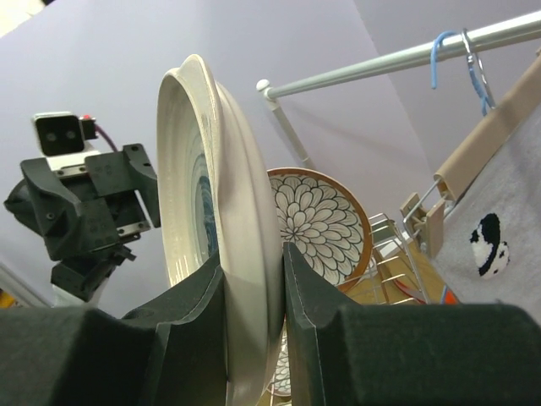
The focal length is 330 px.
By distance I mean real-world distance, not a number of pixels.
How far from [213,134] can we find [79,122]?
0.308 meters

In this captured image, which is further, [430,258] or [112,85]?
[112,85]

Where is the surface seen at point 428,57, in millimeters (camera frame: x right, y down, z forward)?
(140, -131, 294)

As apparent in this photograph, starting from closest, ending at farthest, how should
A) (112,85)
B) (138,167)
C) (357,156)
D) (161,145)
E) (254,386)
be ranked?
(254,386), (161,145), (138,167), (112,85), (357,156)

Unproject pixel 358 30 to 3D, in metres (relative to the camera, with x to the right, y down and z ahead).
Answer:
(0.204, -0.412, 0.780)

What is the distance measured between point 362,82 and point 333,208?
51.7cm

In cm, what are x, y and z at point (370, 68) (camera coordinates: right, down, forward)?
(11.0, -15.2, 37.0)

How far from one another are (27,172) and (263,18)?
2.016 ft

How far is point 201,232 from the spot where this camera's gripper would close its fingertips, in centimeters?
9.3

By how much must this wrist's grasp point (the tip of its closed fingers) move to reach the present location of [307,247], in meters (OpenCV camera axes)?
(0.054, 0.040, 0.317)

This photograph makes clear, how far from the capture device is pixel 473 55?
286 mm

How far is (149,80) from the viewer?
28.44 inches

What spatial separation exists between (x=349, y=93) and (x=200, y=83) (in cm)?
76.1

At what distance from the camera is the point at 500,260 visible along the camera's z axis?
31.2 cm

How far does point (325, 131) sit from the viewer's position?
0.841 meters

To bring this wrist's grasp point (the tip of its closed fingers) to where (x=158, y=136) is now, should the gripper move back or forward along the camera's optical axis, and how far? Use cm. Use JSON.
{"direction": "forward", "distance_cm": 8.4}

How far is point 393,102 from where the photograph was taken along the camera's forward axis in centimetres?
85.5

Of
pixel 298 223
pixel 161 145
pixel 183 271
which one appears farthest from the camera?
pixel 298 223

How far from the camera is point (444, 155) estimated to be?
2.748 ft

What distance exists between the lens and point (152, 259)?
853 millimetres

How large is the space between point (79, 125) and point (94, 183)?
7.1cm

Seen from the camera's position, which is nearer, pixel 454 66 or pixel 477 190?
pixel 477 190

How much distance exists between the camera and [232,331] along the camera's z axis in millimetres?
109

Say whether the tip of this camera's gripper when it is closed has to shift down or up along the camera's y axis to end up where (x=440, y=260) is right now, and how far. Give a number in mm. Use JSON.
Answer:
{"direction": "down", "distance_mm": 28}

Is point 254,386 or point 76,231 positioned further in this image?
point 76,231

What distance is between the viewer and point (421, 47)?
0.300 m

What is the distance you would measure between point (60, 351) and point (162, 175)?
236 millimetres
